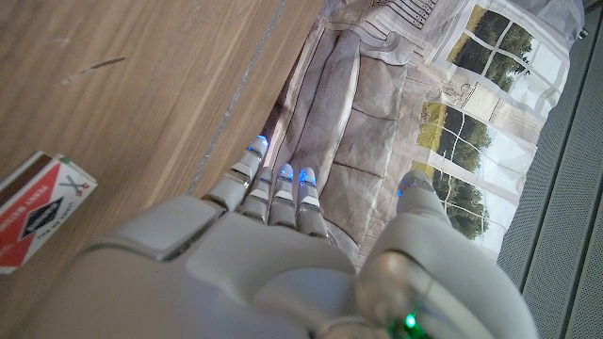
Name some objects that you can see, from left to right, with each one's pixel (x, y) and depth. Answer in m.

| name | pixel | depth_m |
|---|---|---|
| printed fabric cloth | [462, 94] | 0.676 |
| grey perforated metal panel | [515, 255] | 1.143 |

